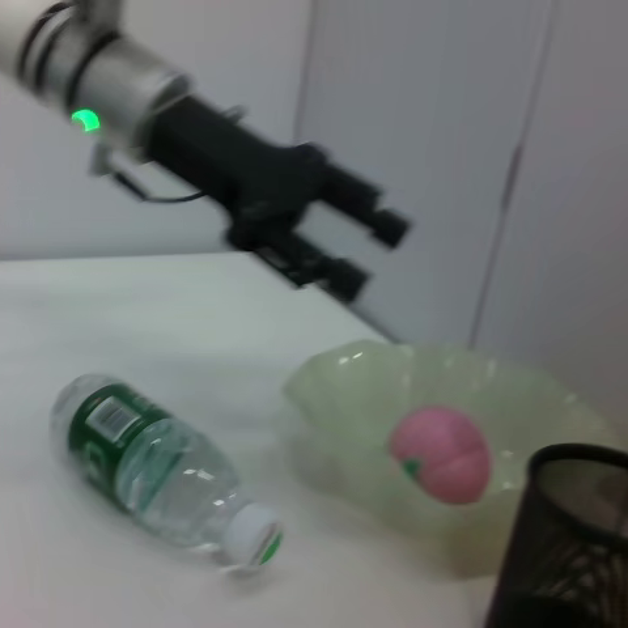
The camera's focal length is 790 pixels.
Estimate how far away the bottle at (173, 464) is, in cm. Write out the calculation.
Physical size ≈ 6.1 cm
Opposite edges: (136, 520), (196, 431)
Apparent size = √((196 − 136)² + (520 − 431)²) = 107 px
Distance = focal length × physical size ÷ apparent size = 790 × 6.1 ÷ 107 = 45.0 cm
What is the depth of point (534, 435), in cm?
56.9
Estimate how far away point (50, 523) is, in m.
0.469
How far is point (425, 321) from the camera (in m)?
0.725
